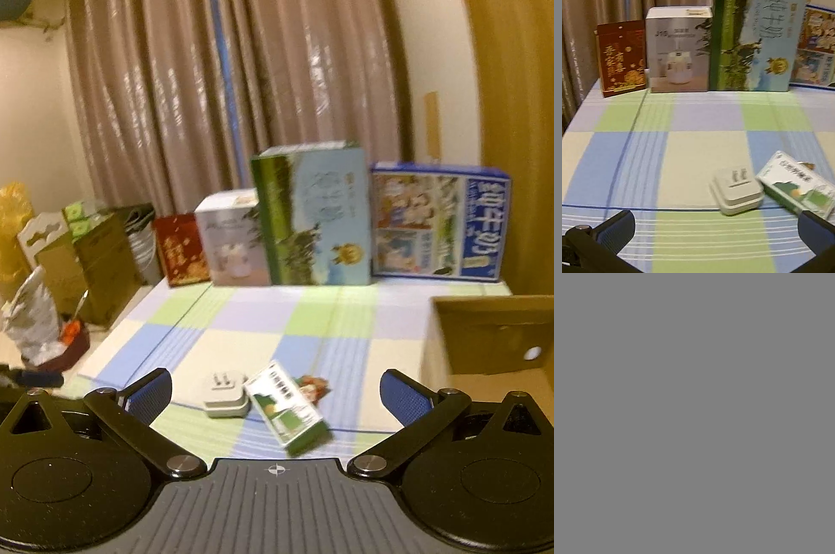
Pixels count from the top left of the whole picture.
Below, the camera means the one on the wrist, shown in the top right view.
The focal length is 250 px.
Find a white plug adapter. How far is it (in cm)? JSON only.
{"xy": [736, 191], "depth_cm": 32.2}
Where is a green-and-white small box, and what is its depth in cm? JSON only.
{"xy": [798, 188], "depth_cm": 32.3}
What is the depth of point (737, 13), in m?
0.445
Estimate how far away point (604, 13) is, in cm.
112.2
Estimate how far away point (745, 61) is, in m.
0.524
